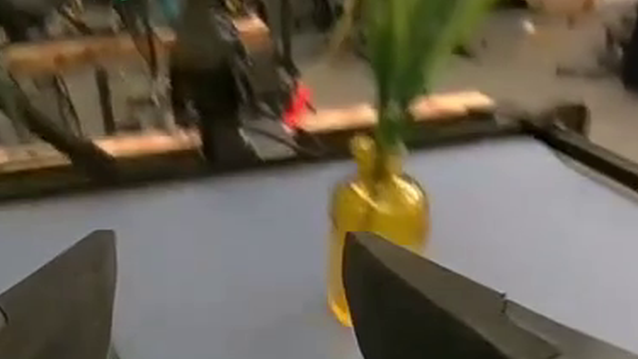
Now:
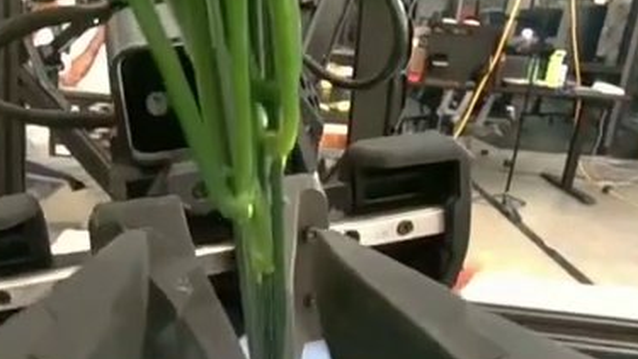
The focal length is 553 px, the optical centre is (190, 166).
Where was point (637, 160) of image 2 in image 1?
[514, 10]
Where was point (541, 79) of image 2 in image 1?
out of view
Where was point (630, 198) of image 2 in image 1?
[506, 45]
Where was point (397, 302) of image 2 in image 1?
on the gripper
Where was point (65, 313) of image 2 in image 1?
on the gripper
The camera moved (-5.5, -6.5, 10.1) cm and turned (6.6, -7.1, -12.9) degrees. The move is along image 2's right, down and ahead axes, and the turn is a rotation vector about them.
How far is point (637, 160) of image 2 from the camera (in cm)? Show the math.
Match in image 1: (514, 10)
Lens distortion: too large to triangulate
Depth ≈ 408.9 cm
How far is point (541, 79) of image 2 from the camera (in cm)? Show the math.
Match in image 1: out of view, so can't triangulate
Depth ≈ 353.9 cm
